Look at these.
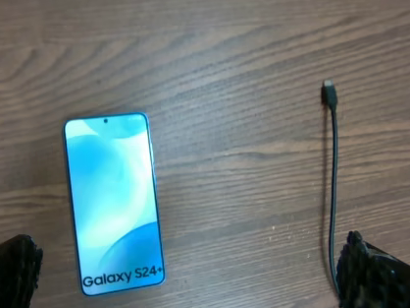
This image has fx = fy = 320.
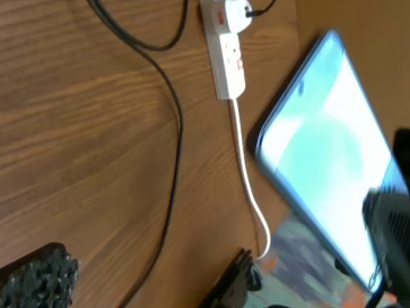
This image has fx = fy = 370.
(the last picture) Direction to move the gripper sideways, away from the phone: left.
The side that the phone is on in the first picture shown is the left.
